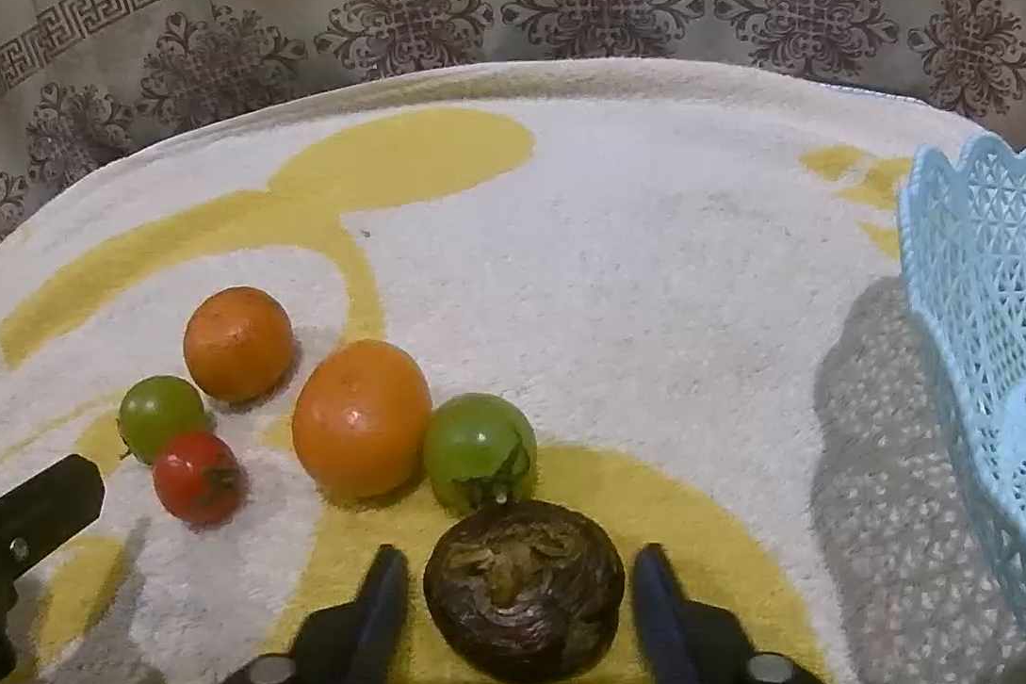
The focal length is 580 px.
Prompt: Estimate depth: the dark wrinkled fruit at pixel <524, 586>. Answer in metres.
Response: 0.106 m

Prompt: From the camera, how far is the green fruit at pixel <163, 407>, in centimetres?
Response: 15.5 cm

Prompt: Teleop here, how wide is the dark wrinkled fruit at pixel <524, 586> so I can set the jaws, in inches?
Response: 1.6 in

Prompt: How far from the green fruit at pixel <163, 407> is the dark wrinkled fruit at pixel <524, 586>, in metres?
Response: 0.125 m

